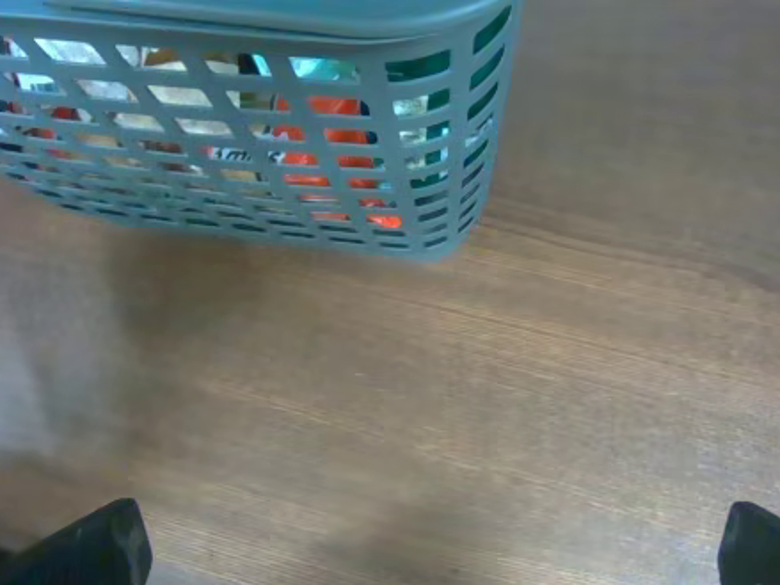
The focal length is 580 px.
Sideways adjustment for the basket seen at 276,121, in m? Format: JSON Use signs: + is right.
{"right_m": -0.073}
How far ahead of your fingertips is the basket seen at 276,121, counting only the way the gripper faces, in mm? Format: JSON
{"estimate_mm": 201}
